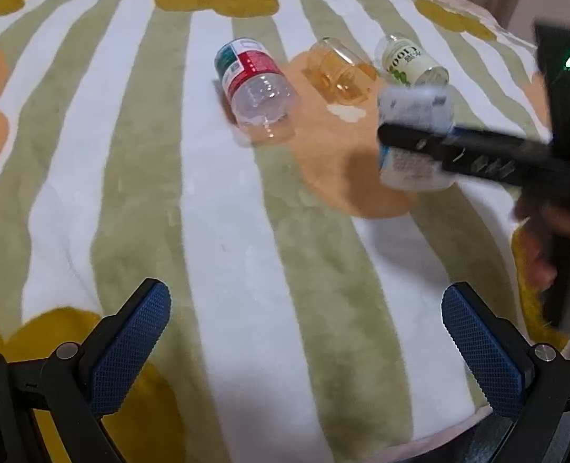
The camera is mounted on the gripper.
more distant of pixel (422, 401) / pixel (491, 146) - Pixel (422, 401).
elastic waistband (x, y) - Not in frame.
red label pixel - (248, 69)
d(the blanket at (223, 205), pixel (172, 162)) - 6.7 centimeters.
